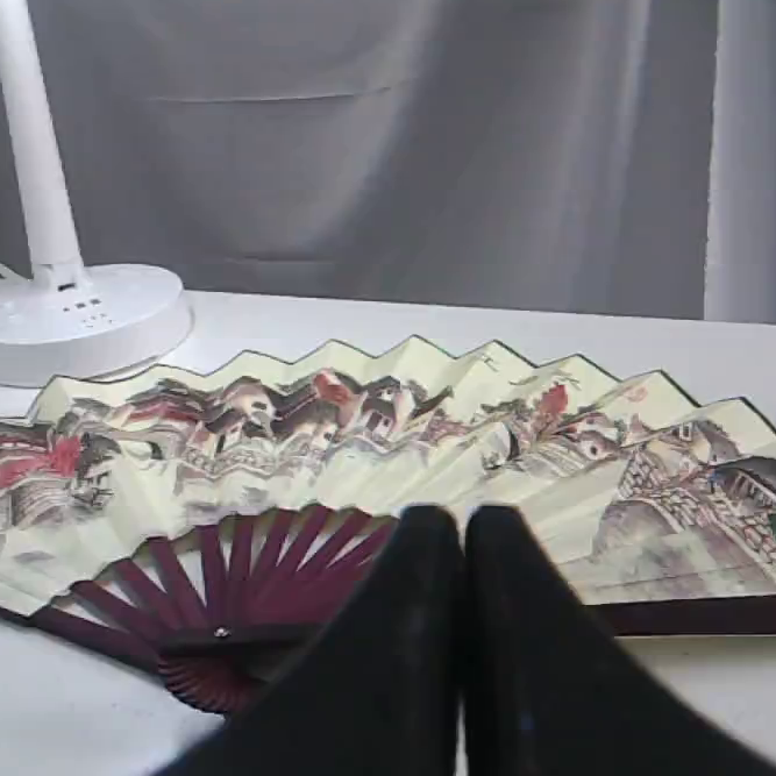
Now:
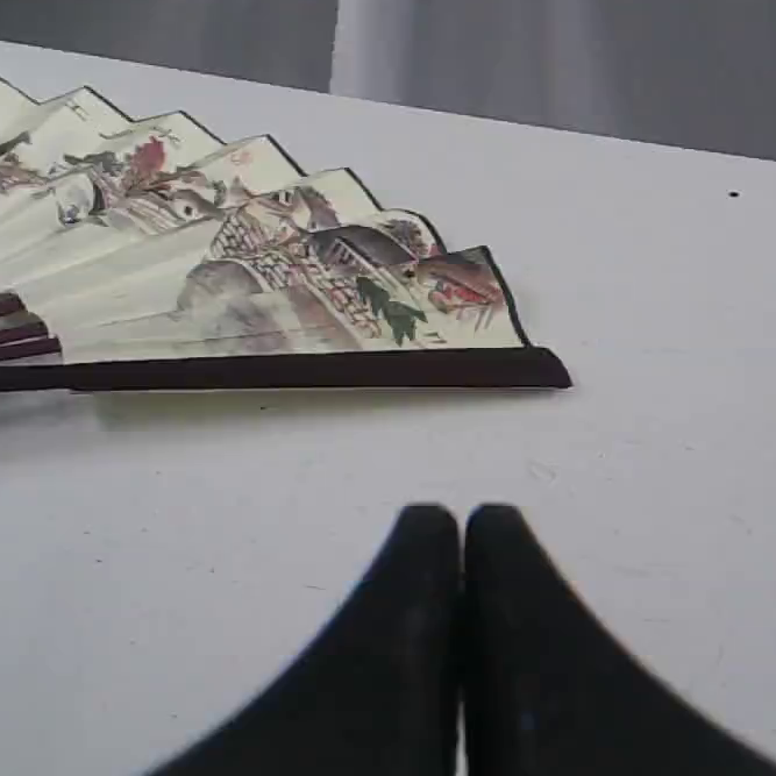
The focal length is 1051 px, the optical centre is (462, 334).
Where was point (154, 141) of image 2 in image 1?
[557, 385]
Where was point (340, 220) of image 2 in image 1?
[741, 451]
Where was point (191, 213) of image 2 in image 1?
[597, 453]
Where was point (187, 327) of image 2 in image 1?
[606, 570]
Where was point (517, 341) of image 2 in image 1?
out of view
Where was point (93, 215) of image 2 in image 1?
[511, 461]
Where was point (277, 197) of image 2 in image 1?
[676, 432]
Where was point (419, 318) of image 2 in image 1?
out of view
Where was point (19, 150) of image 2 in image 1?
[445, 405]
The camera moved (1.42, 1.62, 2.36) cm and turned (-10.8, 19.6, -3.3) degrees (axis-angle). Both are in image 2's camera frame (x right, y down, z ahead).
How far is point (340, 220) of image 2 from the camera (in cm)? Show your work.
In image 1: (741, 451)
Lens distortion: small
With the camera's turn undone = (741, 451) rotated by (10.8, -19.6, 3.3) degrees = (373, 255)
Shift in y = 255 − 220 = 35 px
Pixels from centre = 255 − 334 = -79 px
Depth = (focal length × move down − pixels from centre × move ahead) / shift = (1051 × 1.62 − (-79) × 2.36) / 35 = (1702.62 − (-186.44)) / 35 = 1889.06 / 35 = 54.0 cm
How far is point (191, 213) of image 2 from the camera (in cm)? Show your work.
In image 1: (597, 453)
Lens distortion: small
With the camera's turn undone = (597, 453) rotated by (10.8, -19.6, 3.3) degrees = (231, 250)
Shift in x = 231 − 191 = 40 px
Pixels from centre = 231 − 462 = -231 px
Depth = (focal length × move right − pixels from centre × move ahead) / shift = (1051 × 1.42 − (-231) × 2.36) / 40 = (1492.42 − (-545.16)) / 40 = 2037.58 / 40 = 50.9 cm
